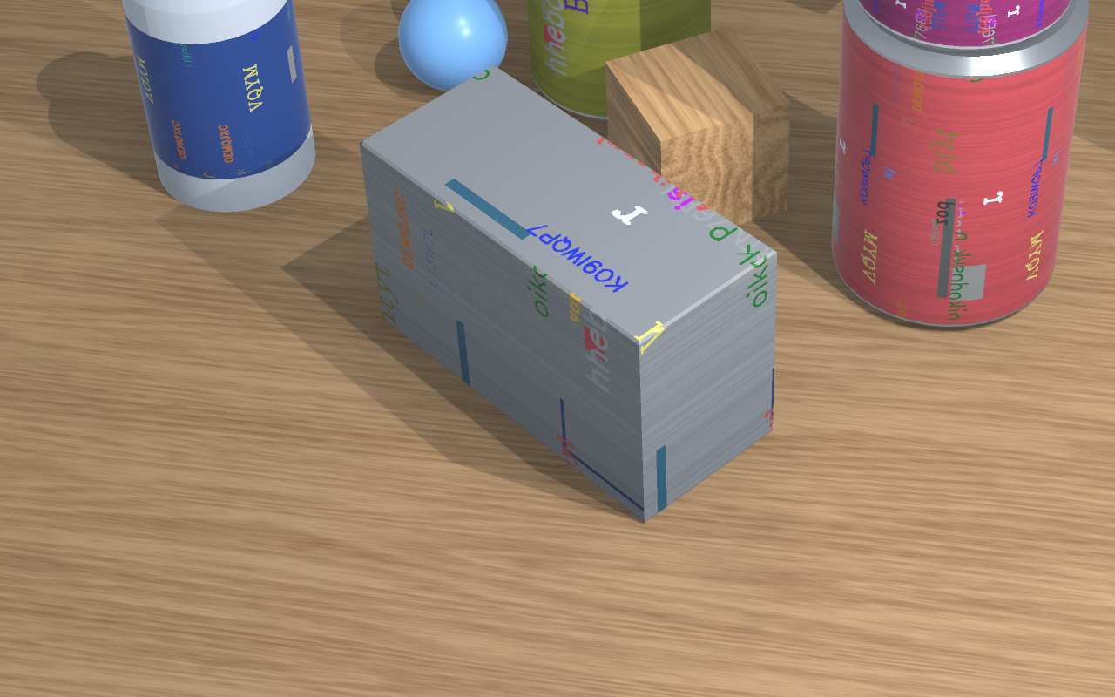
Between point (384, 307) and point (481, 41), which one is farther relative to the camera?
point (481, 41)

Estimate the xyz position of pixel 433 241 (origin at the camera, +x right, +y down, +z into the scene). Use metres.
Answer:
(-0.038, -0.033, 0.735)

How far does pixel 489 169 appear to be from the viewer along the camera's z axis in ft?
2.383

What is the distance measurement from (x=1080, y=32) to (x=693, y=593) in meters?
0.203

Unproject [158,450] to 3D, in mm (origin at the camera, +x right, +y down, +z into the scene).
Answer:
(-126, 32, 754)

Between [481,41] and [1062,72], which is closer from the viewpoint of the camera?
[1062,72]

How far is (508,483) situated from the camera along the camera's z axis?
0.737 m

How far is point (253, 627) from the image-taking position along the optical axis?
70.1 cm

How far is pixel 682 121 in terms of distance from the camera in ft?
2.578

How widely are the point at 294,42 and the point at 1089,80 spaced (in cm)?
28.7

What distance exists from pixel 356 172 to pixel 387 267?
0.087 m

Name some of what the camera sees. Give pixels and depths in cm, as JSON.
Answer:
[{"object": "can", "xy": [952, 169], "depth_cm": 72.6}, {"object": "box", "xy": [573, 288], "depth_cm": 68.7}]

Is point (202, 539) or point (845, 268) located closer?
point (202, 539)

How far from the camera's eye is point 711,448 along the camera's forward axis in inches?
28.61

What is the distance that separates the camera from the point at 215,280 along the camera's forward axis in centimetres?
81.0

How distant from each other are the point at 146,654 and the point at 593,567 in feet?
0.438

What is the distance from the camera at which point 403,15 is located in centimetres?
86.2

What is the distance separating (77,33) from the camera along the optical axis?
3.000 feet
